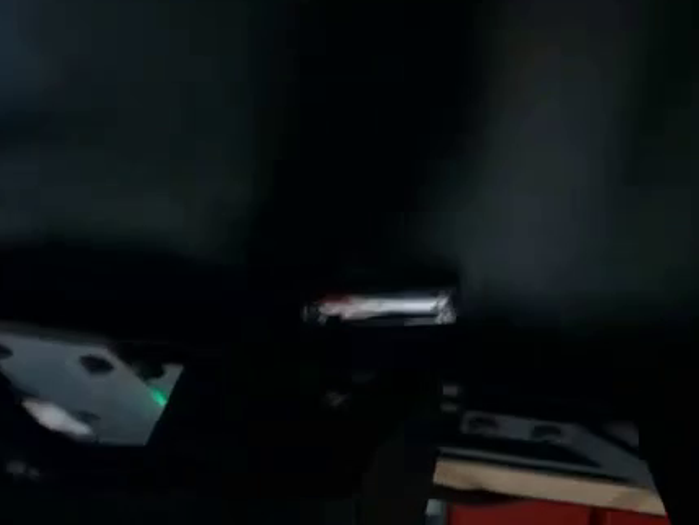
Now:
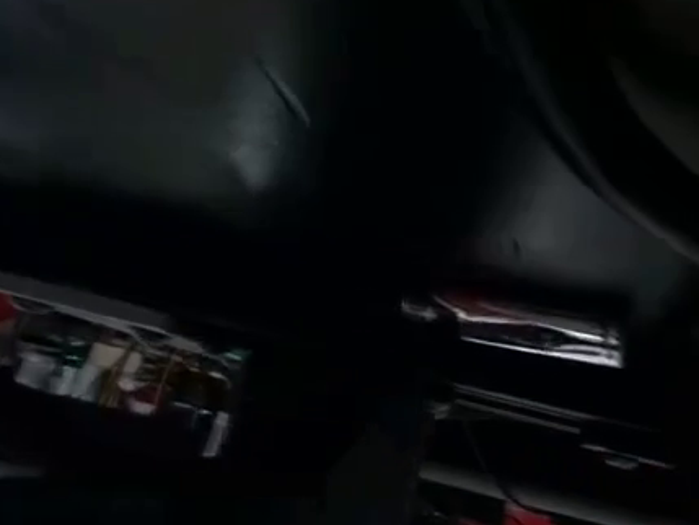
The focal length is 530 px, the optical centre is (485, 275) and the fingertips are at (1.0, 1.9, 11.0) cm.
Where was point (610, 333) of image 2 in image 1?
[440, 299]
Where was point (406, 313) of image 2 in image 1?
[305, 321]
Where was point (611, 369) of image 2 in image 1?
[446, 328]
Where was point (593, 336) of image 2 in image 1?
[430, 307]
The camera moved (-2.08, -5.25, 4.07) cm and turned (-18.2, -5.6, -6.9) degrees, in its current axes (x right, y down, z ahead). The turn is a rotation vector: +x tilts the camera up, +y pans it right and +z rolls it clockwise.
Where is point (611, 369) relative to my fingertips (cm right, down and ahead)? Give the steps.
Same point in image 1: (446, 328)
Lens distortion: small
Corrected for the turn = (446, 328) rotated by (18.2, 5.6, 6.9) degrees = (502, 156)
Disparity in y = 156 − 369 = -213 px
Pixels from centre = 156 − 275 = -119 px
Depth = (focal length × move down − pixels from centre × move ahead) / disparity = (530 × (-5.25) − (-119) × 4.07) / (-213) = (-2782.5 − (-484.33)) / (-213) = -2298.17 / (-213) = 10.8 cm
Right of the camera = (x − centre x) × depth / focal length = (611 − 485) × 10.8 / 530 = 2.6 cm
Down from the camera = (y − centre y) × depth / focal length = (369 − 275) × 10.8 / 530 = 1.9 cm
From the fingertips = (right, down, depth) − fingertips = (2.6, 1.9, 10.8) − (1.0, 1.9, 11.0) = (1.6, 0.0, -0.2) cm
Between the fingers? yes
